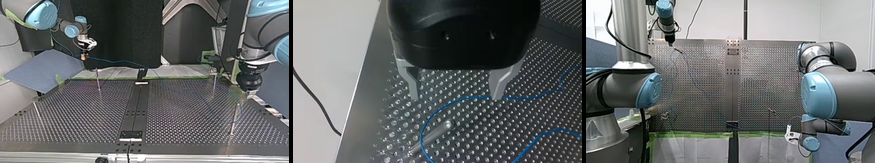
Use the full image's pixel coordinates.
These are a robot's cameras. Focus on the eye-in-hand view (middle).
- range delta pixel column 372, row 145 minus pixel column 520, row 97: -16 cm
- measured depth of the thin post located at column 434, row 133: 24 cm
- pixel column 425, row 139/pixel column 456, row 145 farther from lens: Pixel column 456, row 145
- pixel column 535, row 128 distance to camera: 46 cm
